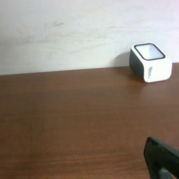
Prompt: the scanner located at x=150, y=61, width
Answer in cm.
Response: 12.6 centimeters

